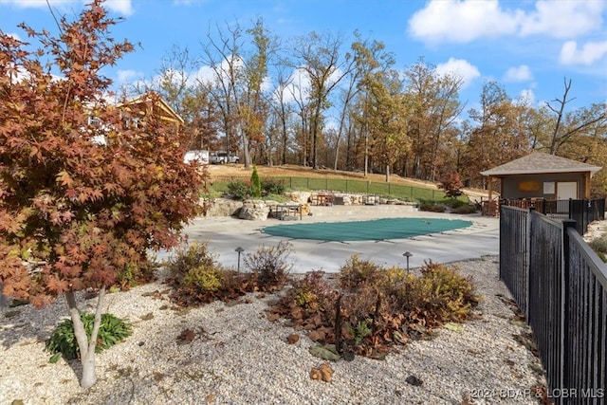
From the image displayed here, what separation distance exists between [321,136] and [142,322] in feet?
128

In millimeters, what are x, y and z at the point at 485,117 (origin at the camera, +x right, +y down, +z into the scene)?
(19420, -9127, 37875)

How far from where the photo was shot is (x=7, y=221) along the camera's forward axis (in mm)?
2051

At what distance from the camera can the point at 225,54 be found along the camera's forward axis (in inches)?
1344

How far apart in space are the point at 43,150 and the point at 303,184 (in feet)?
72.2

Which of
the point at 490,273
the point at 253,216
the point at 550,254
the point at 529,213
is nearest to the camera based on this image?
the point at 550,254

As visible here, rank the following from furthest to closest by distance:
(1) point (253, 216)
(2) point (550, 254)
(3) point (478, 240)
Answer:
(1) point (253, 216) → (3) point (478, 240) → (2) point (550, 254)

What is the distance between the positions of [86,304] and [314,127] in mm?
33803

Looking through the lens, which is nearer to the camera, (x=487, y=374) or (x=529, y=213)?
(x=487, y=374)

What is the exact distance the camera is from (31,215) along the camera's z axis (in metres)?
2.20

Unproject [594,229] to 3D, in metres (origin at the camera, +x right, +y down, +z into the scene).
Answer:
(9.92, 0.91, 12.09)

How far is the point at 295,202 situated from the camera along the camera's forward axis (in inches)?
705

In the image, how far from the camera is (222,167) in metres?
32.0

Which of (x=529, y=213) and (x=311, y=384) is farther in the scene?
(x=529, y=213)

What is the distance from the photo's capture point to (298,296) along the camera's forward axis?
381 cm

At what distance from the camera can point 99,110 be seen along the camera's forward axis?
7.82 ft

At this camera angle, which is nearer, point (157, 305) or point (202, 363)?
point (202, 363)

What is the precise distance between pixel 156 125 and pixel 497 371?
322 cm

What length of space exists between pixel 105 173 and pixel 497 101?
143 feet

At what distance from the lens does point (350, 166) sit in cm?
4575

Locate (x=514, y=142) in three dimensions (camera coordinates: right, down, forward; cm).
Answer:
(2096, -594, 3519)

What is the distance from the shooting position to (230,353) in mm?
3018

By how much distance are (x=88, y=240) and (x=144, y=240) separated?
0.42 metres
